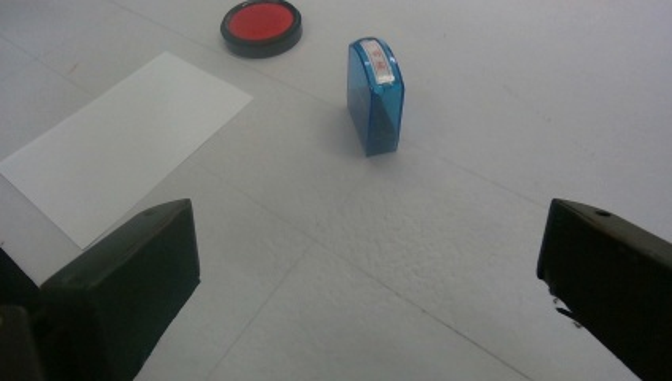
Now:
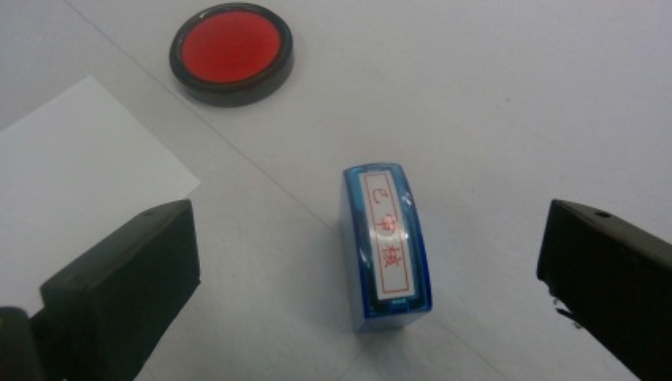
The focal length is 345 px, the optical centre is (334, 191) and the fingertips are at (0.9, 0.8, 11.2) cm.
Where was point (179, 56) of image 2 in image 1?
[228, 26]
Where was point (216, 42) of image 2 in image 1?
[251, 19]
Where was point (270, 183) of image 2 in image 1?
[299, 93]
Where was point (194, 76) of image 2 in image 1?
[237, 37]
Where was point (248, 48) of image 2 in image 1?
[273, 21]
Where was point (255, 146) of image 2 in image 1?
[285, 76]
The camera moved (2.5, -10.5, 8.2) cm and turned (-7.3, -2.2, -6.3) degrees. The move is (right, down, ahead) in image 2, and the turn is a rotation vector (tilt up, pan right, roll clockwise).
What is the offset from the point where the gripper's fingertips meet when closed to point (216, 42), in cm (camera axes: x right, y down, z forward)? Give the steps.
Same point in image 1: (251, 19)
Lens distortion: small
Without the rotation = (251, 19) rotated by (7.3, 2.2, 6.3) degrees = (282, -46)
Disparity in y = -46 - 42 = -88 px
Pixels from centre = -46 - 191 = -237 px
Depth = (focal length * move down - pixels from centre * move ahead) / disparity = (345 * (-10.5) - (-237) * 8.2) / (-88) = (-3622.5 - (-1943.4)) / (-88) = -1679.1 / (-88) = 19.1 cm
Right of the camera = (x - centre x) * depth / focal length = (216 - 334) * 19.1 / 345 = -6.5 cm
Down from the camera = (y - centre y) * depth / focal length = (42 - 191) * 19.1 / 345 = -8.2 cm
From the fingertips = (right, down, depth) - fingertips = (-6.5, -8.2, 19.1) - (0.9, 0.8, 11.2) = (-7.4, -9.0, 7.9) cm
Between the fingers? no
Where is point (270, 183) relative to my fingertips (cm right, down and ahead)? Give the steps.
Same point in image 1: (299, 93)
Lens distortion: small
Without the rotation = (299, 93) rotated by (7.3, 2.2, 6.3) degrees = (325, 41)
Disparity in y = 41 - 183 = -142 px
Pixels from centre = 41 - 191 = -150 px
Depth = (focal length * move down - pixels from centre * move ahead) / disparity = (345 * (-10.5) - (-150) * 8.2) / (-142) = (-3622.5 - (-1230)) / (-142) = -2392.5 / (-142) = 16.8 cm
Right of the camera = (x - centre x) * depth / focal length = (270 - 334) * 16.8 / 345 = -3.1 cm
Down from the camera = (y - centre y) * depth / focal length = (183 - 191) * 16.8 / 345 = -0.4 cm
From the fingertips = (right, down, depth) - fingertips = (-3.1, -0.4, 16.8) - (0.9, 0.8, 11.2) = (-4.0, -1.2, 5.6) cm
Between the fingers? no
